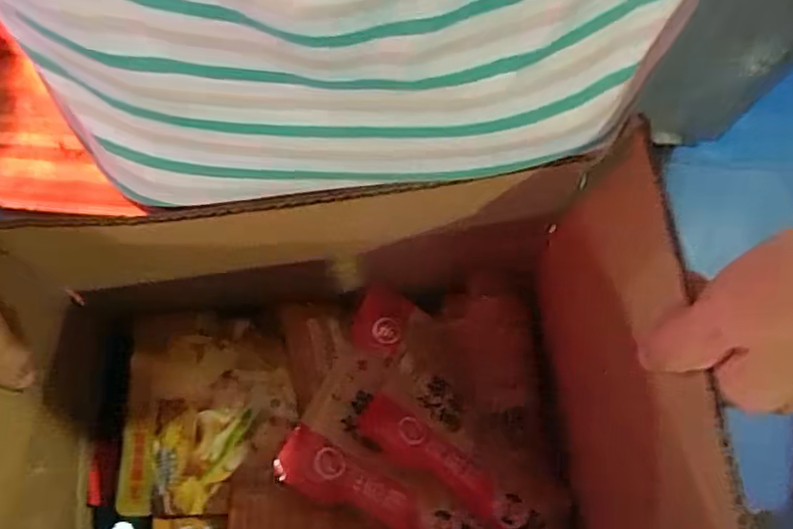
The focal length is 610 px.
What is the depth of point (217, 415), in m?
0.432
